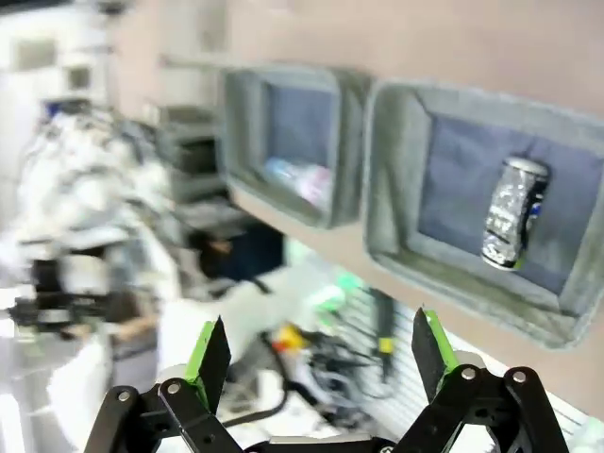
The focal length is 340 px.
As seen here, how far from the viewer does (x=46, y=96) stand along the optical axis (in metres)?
3.402

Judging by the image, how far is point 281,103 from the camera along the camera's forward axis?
0.585 m

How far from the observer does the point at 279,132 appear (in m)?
0.614

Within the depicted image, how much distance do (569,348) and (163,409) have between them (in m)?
0.346

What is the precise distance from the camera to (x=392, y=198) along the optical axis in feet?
1.395

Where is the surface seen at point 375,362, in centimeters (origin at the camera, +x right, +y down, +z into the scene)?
(17.6, 30.8, 77.2)

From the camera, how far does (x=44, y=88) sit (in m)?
3.333

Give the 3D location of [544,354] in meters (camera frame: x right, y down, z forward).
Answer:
(0.300, 0.150, 0.334)

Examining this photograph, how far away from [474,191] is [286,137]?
35.1cm

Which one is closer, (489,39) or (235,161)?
(489,39)

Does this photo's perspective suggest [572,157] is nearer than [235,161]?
Yes

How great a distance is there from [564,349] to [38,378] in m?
3.851

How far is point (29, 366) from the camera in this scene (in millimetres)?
2544

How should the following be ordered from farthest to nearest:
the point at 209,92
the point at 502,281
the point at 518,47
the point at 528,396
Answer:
the point at 209,92 → the point at 502,281 → the point at 518,47 → the point at 528,396

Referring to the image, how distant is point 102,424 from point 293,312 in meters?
0.704

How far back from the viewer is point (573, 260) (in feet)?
0.940

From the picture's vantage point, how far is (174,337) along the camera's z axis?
0.630 m

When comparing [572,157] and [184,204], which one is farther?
[184,204]

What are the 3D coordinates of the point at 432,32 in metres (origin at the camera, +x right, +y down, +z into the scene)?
(0.158, -0.240, 0.346)

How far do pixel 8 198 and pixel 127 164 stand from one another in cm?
365.4

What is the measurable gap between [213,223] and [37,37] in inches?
153.83

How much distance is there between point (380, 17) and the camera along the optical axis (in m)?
0.392

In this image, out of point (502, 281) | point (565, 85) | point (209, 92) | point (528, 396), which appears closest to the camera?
point (528, 396)
